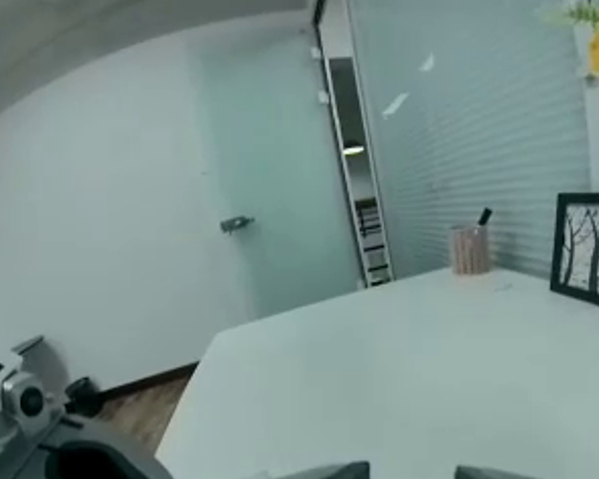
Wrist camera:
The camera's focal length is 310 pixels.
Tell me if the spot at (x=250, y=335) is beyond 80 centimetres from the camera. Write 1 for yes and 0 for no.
0
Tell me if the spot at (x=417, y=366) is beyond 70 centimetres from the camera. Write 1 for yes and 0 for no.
0
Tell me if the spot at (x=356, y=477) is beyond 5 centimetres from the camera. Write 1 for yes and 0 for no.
1
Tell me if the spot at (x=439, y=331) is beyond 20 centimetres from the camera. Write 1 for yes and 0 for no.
1
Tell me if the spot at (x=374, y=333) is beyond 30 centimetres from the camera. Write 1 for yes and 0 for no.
1
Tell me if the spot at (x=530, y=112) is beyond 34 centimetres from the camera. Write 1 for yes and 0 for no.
1
